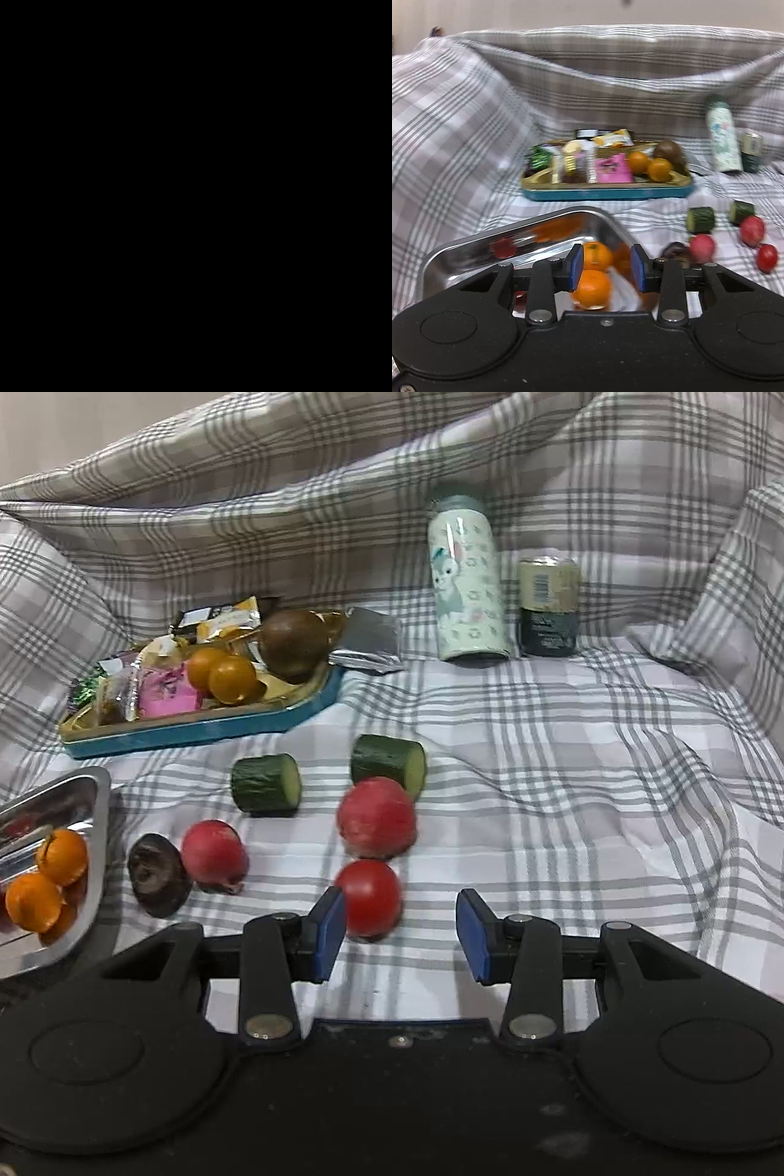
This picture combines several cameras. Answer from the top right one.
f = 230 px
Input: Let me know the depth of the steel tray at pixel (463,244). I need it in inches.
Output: around 9.3 inches
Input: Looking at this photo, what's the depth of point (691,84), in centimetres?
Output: around 40.2 centimetres
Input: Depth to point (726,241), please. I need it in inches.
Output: around 10.3 inches
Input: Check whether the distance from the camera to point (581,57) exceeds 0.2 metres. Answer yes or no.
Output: yes
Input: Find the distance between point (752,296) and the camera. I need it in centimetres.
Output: around 5.6 centimetres
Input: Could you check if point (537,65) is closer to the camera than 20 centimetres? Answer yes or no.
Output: no
